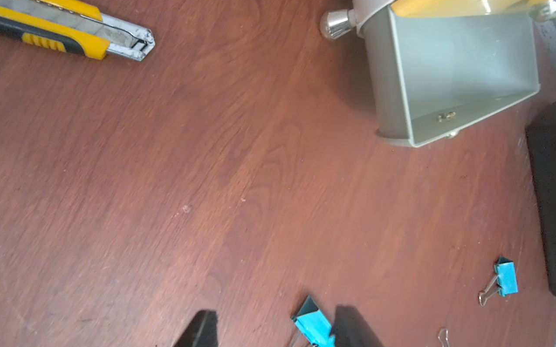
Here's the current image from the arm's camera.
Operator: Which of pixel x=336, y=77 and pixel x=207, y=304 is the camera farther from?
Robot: Looks like pixel x=336, y=77.
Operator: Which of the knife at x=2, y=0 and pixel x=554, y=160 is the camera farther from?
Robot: Looks like pixel x=554, y=160.
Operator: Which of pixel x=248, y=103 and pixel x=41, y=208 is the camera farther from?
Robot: Looks like pixel x=248, y=103.
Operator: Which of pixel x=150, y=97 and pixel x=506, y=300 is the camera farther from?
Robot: Looks like pixel x=506, y=300.
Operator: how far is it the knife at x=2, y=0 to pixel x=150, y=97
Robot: 8.2 cm
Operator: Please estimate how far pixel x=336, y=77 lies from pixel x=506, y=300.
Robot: The distance is about 46.9 cm.
